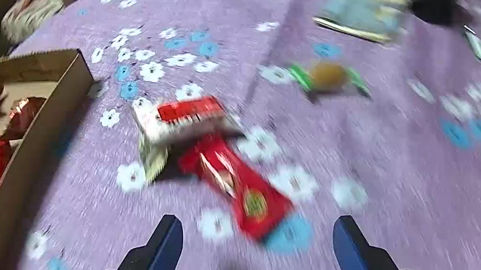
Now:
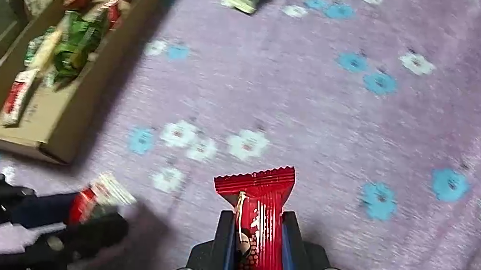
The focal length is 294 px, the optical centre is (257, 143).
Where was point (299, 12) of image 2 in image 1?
[223, 232]
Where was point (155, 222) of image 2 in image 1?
out of view
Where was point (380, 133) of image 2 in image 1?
out of view
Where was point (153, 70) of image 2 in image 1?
out of view
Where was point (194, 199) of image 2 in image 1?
out of view
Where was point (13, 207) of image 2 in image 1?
moved
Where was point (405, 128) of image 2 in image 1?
out of view
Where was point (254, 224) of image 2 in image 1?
out of view
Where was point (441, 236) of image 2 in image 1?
out of view
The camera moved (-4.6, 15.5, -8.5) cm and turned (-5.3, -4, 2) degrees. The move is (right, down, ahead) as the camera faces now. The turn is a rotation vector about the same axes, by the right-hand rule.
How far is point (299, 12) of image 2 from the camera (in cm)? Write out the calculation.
In image 1: (223, 232)
Lens distortion: too large to triangulate
Depth ≈ 24.8 cm
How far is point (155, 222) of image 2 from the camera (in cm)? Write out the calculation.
In image 1: out of view, so can't triangulate
Depth ≈ 16.8 cm
